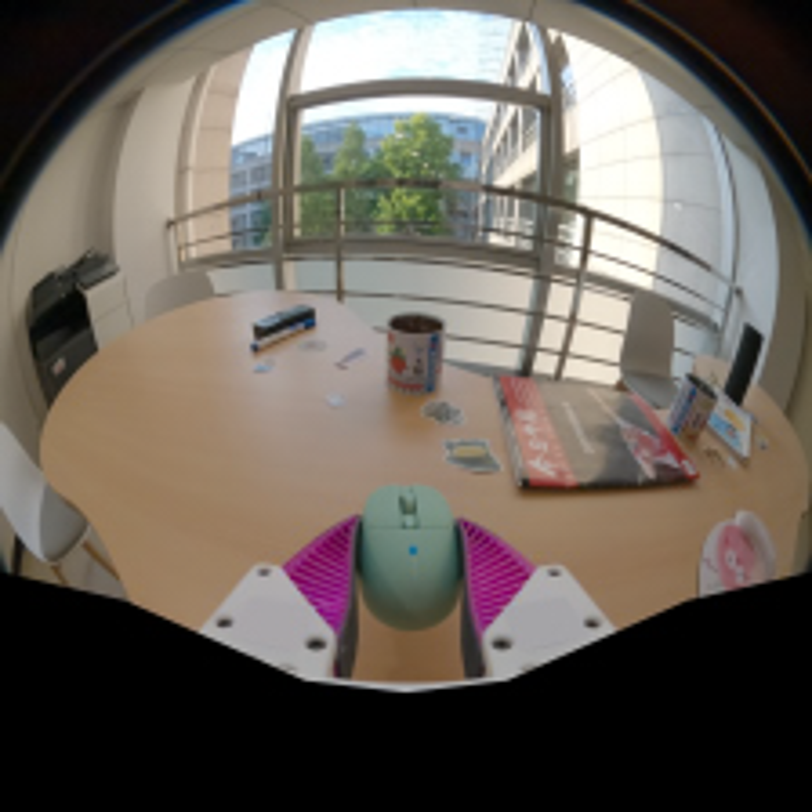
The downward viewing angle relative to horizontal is 35 deg.
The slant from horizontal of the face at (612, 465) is 1 deg.
